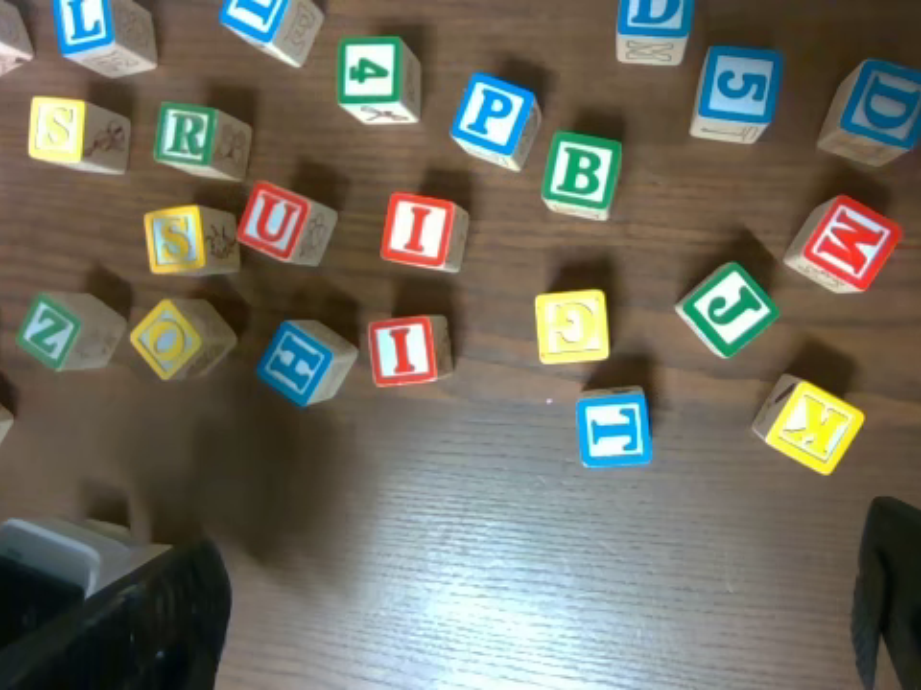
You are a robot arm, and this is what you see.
Input: If I nudge the green-edged cube @ (728,309) away from the yellow-faced cube @ (574,342), which way does it travel in the photo, left or right?
a: left
b: right
Output: b
Input: If this image were projected onto a thin translucent screen, which side of the green-edged cube @ (728,309) would the yellow-faced cube @ (574,342) seem to be on, right or left, to someone standing beside the projector?
a: right
b: left
Output: b
